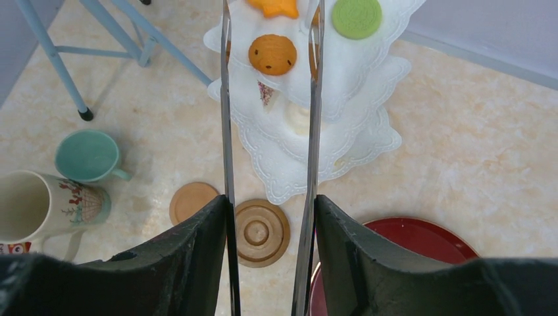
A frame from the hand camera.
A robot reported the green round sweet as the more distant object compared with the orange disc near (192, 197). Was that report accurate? No.
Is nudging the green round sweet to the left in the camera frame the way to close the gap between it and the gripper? Yes.
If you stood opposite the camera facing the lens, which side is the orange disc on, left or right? Right.
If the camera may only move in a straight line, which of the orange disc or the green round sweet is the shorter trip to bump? The green round sweet.
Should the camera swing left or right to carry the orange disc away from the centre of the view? Right.
